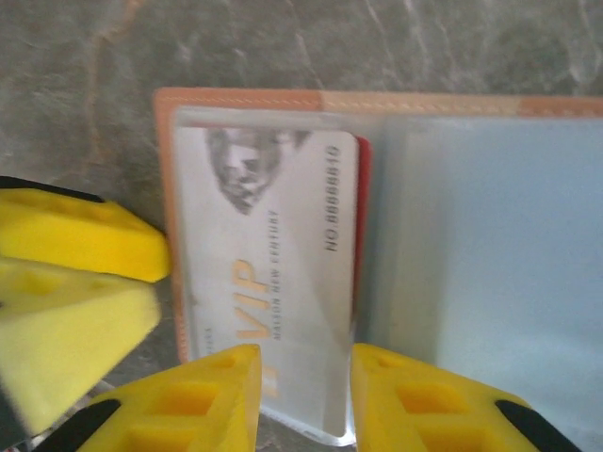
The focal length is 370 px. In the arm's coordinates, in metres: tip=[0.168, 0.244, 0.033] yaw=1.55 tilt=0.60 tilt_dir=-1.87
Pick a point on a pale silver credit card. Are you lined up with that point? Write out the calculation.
Pale silver credit card: at (273, 245)
Spot straight below the gripper: (327, 340)
Error right in the image ≈ -0.016 m
Error up in the image ≈ 0.026 m
Image right, in the arm's axes = (cos(yaw), sin(yaw)) = (cos(1.55), sin(1.55)) = (0.021, 1.000)
Image up, in the arm's axes = (-sin(yaw), cos(yaw)) = (-1.000, 0.021)
Move = error right × image right + error up × image up = -0.016 × (0.021, 1.000) + 0.026 × (-1.000, 0.021) = (-0.026, -0.015) m
Target = tip + move = (0.168, 0.244) + (-0.026, -0.015) = (0.142, 0.229) m
Length of the move = √((-0.026)² + (-0.015)²) = 0.030 m
Lined up (within 0.02 m)? 0.030 ≥ 0.02, so no
